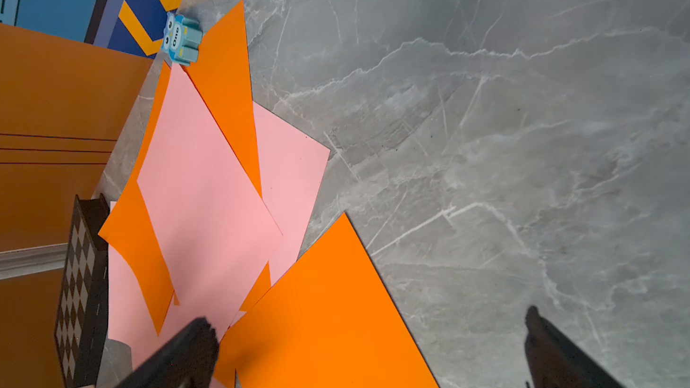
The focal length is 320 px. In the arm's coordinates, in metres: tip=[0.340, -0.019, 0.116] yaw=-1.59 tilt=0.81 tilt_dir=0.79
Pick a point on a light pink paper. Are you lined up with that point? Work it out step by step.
Light pink paper: pixel (213, 222)
Where the gripper would land if lowered straight down: (485, 259)
Offset right in the image ≈ -0.306 m
Offset up in the image ≈ -0.007 m, after correcting for the viewing angle (in raw pixels, the point is above the landing spot)
Image right, in the arm's axes = (cos(yaw), sin(yaw)) = (cos(-1.59), sin(-1.59)) = (-0.019, -1.000)
Image up, in the arm's axes = (-sin(yaw), cos(yaw)) = (1.000, -0.019)
Move = offset right · image right + offset up · image up = -0.306 · (-0.019, -1.000) + (-0.007) · (1.000, -0.019) = (-0.001, 0.306) m
Goal = tip + move = (0.340, -0.019) + (-0.001, 0.306) = (0.339, 0.287) m
Distance to move = √((-0.001)² + 0.306²) = 0.306 m
Lined up (within 0.02 m)? 0.306 ≥ 0.02, so no
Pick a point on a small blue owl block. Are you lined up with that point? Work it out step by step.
Small blue owl block: pixel (181, 41)
Where the gripper would land if lowered straight down: (485, 259)
Offset right in the image ≈ -0.356 m
Offset up in the image ≈ 0.196 m
Image right, in the arm's axes = (cos(yaw), sin(yaw)) = (cos(-1.59), sin(-1.59)) = (-0.019, -1.000)
Image up, in the arm's axes = (-sin(yaw), cos(yaw)) = (1.000, -0.019)
Move = offset right · image right + offset up · image up = -0.356 · (-0.019, -1.000) + 0.196 · (1.000, -0.019) = (0.203, 0.352) m
Goal = tip + move = (0.340, -0.019) + (0.203, 0.352) = (0.543, 0.333) m
Distance to move = √(0.203² + 0.352²) = 0.406 m
Lined up (within 0.02 m)? 0.406 ≥ 0.02, so no
